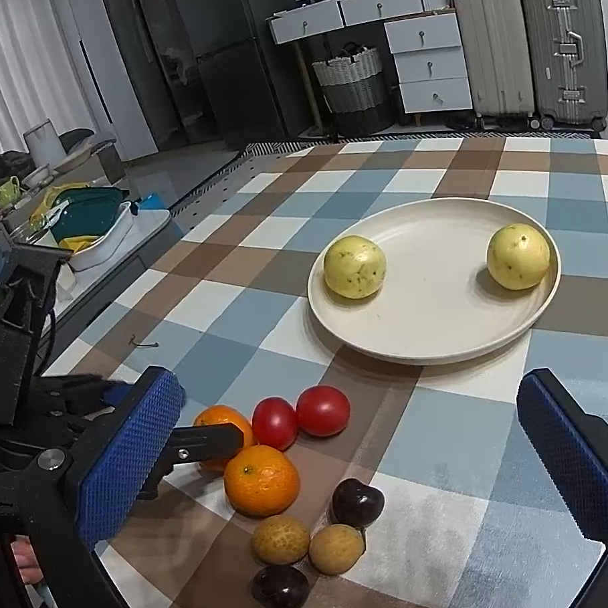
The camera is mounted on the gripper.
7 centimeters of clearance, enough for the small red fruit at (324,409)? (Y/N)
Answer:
Y
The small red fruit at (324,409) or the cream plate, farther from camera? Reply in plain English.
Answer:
Between the small red fruit at (324,409) and the cream plate, the object deeper in the scene is the cream plate.
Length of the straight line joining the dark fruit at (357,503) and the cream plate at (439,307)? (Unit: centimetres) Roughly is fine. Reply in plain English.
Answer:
From the dark fruit at (357,503) to the cream plate at (439,307) it is 16 centimeters.
